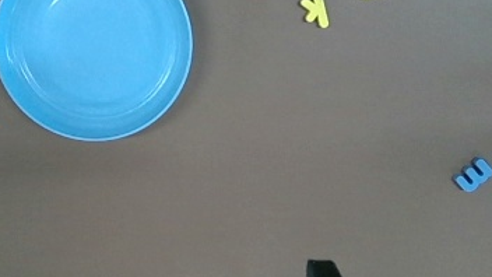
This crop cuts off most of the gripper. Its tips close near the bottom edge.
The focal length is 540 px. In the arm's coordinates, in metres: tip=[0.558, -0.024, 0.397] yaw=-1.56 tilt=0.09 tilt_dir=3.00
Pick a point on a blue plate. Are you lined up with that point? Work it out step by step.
Blue plate: pixel (90, 27)
Spot straight below the gripper: (178, 62)
Gap right in the picture ≈ -0.090 m
Gap up in the picture ≈ 0.036 m
Picture right, in the arm's axes = (cos(yaw), sin(yaw)) = (cos(-1.56), sin(-1.56)) = (0.011, -1.000)
Picture up, in the arm's axes = (-sin(yaw), cos(yaw)) = (1.000, 0.011)
Move = gap right * picture right + gap up * picture up = -0.090 * (0.011, -1.000) + 0.036 * (1.000, 0.011) = (0.035, 0.090) m
New position = tip + move = (0.558, -0.024) + (0.035, 0.090) = (0.593, 0.066) m
Length of the move = sqrt(0.035^2 + 0.090^2) = 0.097 m
Lined up (within 0.02 m)? 0.097 >= 0.02, so no
